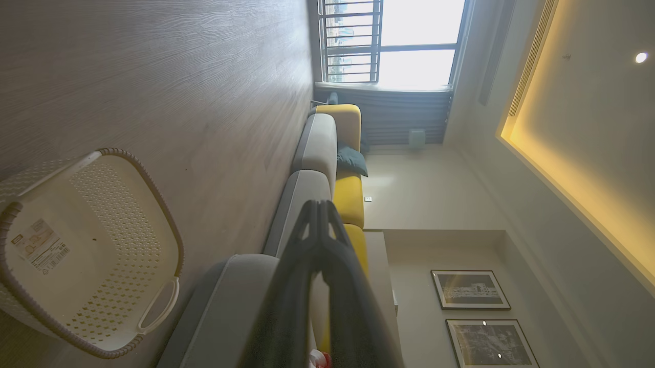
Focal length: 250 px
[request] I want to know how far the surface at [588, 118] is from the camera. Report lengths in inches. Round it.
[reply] It's about 84in away.
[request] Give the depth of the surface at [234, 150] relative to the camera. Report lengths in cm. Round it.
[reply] Its depth is about 107cm.
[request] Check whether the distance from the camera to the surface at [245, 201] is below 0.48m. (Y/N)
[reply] N
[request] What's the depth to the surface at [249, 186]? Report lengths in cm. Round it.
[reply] It's about 123cm away.
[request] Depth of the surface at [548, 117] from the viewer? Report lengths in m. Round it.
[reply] Roughly 2.55m.
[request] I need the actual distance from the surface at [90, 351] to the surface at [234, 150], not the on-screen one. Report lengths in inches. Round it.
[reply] That's roughly 33in.
